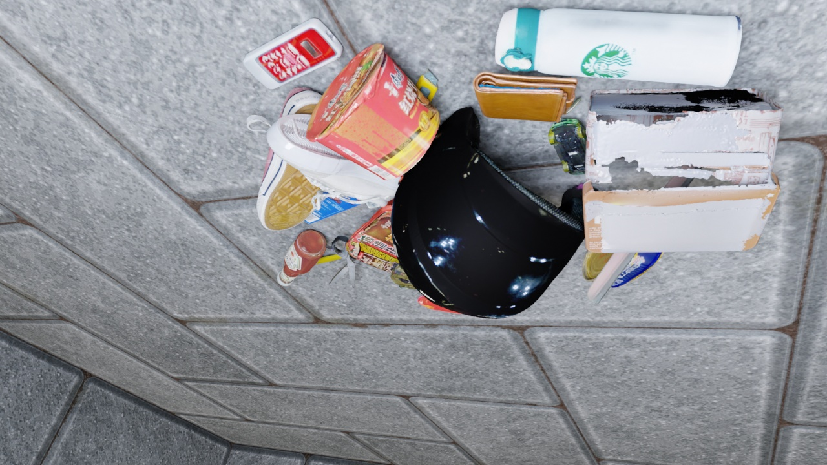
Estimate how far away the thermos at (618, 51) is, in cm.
59.2
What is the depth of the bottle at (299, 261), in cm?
115.5
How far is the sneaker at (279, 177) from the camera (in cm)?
84.8
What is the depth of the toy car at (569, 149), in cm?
74.5
